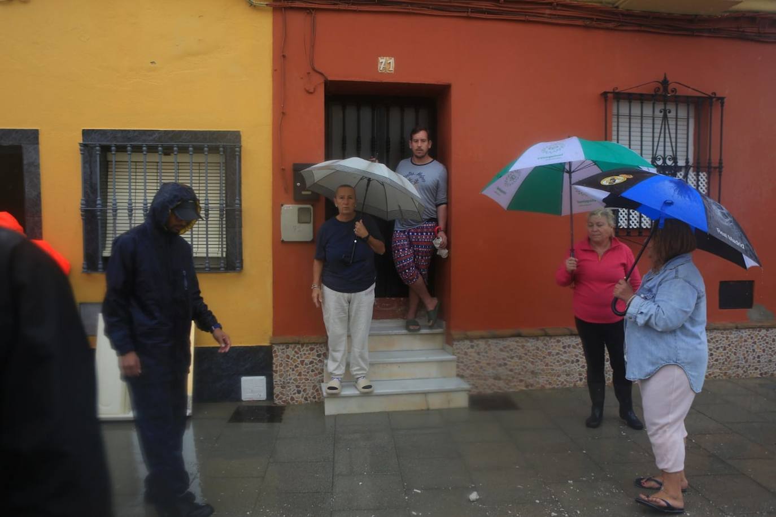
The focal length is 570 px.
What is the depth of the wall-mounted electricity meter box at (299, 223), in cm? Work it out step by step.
Endpoints: (296, 204), (296, 242)
Physical size ≈ 34.7 cm
Size in pixels = 242 - 204 = 38 px
Distance from the camera = focal length * physical size / size in pixels = 570 * 34.7 / 38 = 520.5 cm
